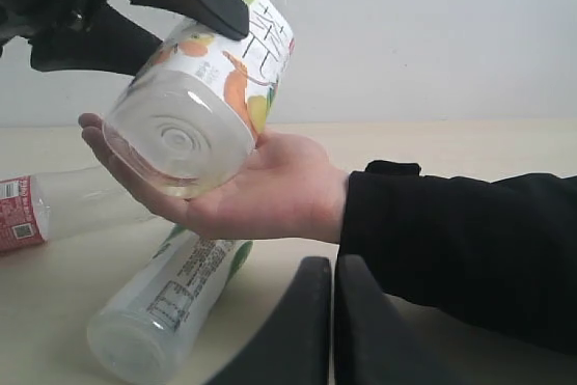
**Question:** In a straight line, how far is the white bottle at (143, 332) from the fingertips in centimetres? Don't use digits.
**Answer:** twenty-three centimetres

